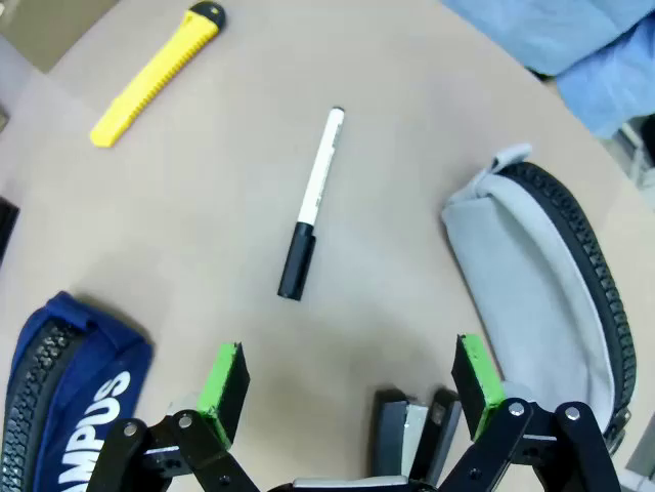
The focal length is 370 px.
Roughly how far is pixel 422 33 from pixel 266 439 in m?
0.346

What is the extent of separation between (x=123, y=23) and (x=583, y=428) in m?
0.394

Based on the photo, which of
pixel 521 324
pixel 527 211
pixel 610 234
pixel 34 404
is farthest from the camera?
pixel 610 234

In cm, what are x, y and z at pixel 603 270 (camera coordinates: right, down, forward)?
(16.2, 1.0, 17.6)

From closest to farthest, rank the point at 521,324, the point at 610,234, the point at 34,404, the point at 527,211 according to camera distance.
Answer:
the point at 34,404, the point at 527,211, the point at 521,324, the point at 610,234

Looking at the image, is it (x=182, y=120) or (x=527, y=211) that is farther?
(x=182, y=120)

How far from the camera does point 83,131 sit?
0.238 m

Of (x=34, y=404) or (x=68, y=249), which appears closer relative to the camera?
(x=34, y=404)

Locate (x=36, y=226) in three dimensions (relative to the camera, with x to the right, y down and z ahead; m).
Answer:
(-0.225, -0.021, 0.226)

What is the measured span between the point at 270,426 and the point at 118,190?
19.8 cm

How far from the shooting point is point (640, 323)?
0.276 metres

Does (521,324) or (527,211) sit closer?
(527,211)

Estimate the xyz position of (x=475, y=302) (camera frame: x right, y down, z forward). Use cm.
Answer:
(10.9, 3.6, 25.9)

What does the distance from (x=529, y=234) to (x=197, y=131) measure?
0.755 feet

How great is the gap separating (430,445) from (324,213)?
17.5 cm

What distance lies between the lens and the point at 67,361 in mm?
155

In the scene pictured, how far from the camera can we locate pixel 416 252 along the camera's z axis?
10.12 inches

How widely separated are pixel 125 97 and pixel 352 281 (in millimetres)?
216

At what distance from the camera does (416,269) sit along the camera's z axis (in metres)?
0.256

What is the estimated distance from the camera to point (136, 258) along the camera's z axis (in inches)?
9.24

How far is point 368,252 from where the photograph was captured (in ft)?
0.832

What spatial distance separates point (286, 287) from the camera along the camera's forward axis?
0.780 feet

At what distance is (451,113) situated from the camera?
274mm
